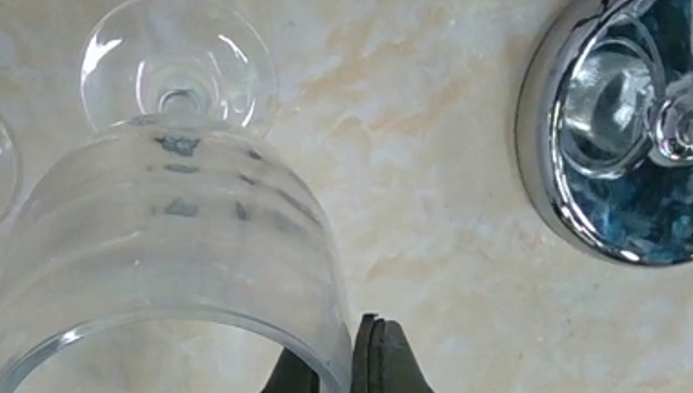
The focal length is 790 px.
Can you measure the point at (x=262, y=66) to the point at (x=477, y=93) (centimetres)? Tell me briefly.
Roughly 9.7 cm.
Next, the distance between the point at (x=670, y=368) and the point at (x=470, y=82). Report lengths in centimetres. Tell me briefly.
Roughly 19.8 cm.
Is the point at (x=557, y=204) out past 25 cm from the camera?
Yes.
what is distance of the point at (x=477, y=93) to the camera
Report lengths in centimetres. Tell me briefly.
Around 35.8 cm.
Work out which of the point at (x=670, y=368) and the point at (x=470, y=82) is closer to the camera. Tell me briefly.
The point at (x=470, y=82) is closer to the camera.
